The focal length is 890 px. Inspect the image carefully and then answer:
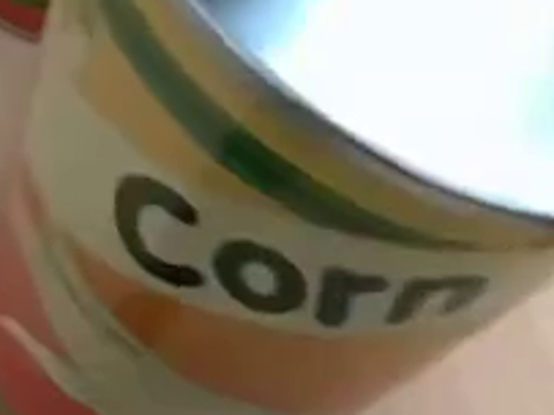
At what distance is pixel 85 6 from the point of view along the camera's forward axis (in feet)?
0.318

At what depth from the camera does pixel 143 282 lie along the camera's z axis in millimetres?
108

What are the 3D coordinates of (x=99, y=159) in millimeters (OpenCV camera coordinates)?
(-20, -5, 103)

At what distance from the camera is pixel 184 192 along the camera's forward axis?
0.311 ft

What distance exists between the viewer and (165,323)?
110mm

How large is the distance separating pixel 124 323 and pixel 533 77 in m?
0.058

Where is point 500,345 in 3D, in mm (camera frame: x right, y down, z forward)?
(50, 31, 198)

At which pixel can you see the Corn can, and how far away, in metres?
[337,167], 0.083 metres

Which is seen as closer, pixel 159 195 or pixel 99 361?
pixel 159 195

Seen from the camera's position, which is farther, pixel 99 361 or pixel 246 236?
pixel 99 361

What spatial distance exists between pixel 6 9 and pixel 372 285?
13.2 centimetres

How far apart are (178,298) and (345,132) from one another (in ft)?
0.114

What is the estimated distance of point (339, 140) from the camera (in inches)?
3.22

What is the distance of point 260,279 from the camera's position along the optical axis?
0.098 metres

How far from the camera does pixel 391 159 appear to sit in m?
0.082

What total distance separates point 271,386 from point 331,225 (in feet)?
0.113

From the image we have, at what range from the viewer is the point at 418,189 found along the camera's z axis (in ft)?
0.273
